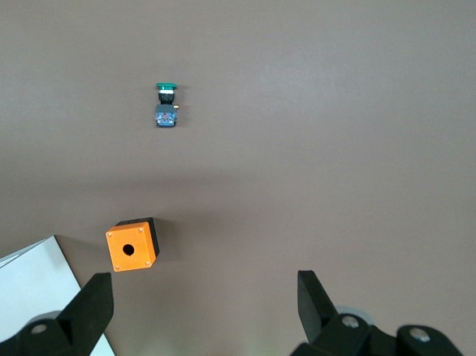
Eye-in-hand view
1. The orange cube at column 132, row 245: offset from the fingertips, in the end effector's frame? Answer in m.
Left by 0.154 meters, down by 0.136 meters and forward by 0.392 meters
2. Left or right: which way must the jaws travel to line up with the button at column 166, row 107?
Left
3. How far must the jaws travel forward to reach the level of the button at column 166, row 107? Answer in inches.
Approximately 16.7 inches
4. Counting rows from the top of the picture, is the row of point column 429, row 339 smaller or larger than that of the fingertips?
Larger
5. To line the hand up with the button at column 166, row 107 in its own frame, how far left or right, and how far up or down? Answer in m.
Left by 0.094 meters and up by 0.112 meters
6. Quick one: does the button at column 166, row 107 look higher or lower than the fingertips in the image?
Higher
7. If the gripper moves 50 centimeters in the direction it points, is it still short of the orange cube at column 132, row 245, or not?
No
